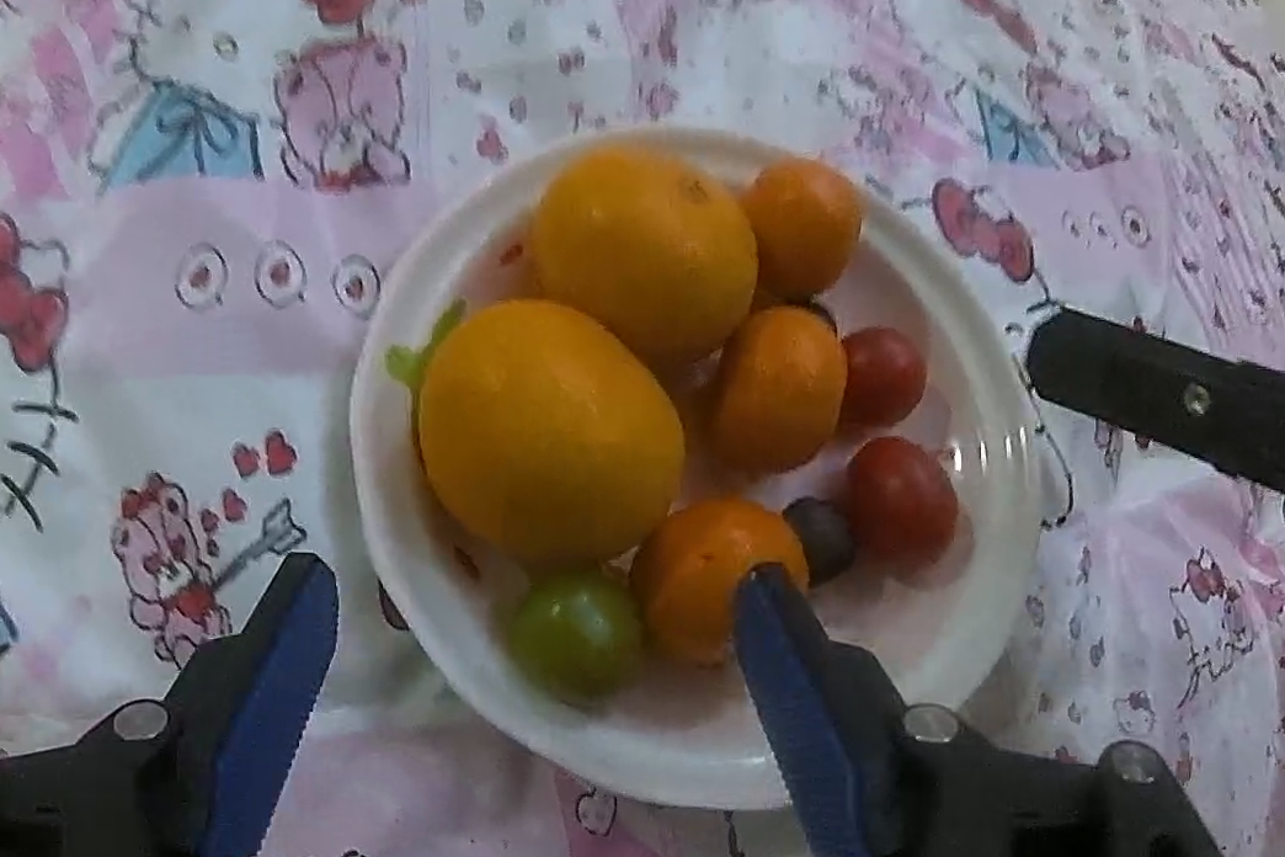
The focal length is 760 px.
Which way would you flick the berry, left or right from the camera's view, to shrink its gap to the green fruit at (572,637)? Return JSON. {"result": "left"}
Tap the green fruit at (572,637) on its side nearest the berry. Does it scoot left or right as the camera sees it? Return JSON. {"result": "left"}
